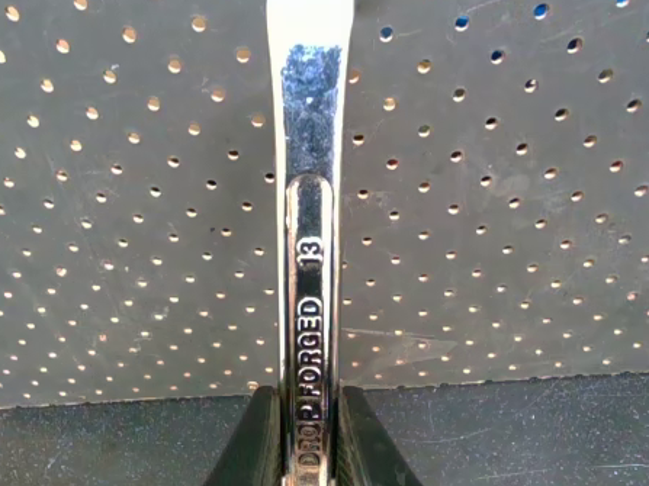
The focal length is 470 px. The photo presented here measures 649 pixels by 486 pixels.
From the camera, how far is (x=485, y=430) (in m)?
0.270

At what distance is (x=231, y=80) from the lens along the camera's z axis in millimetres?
174

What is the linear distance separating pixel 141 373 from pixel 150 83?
0.186 meters

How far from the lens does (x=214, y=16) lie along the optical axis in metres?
0.161

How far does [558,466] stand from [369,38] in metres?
0.236

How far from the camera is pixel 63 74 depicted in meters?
0.172

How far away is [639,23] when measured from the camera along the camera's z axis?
0.164 meters

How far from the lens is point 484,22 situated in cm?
16.3

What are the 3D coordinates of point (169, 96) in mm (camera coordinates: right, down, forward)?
(-60, -56, 178)

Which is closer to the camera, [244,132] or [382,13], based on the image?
[382,13]

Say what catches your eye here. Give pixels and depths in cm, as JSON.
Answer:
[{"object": "shiny steel wrench", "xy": [309, 243], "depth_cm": 7.8}, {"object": "pegboard", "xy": [61, 228], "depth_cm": 21.6}]

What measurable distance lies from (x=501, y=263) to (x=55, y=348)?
255mm

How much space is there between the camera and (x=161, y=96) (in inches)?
6.99

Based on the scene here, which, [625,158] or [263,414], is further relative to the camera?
[625,158]

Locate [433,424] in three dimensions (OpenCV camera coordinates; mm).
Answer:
(63, 105, 276)

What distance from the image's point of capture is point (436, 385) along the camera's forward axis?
291 millimetres

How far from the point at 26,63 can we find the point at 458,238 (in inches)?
7.56

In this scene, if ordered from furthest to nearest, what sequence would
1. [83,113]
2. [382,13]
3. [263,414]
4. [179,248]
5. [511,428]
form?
[511,428], [179,248], [83,113], [382,13], [263,414]
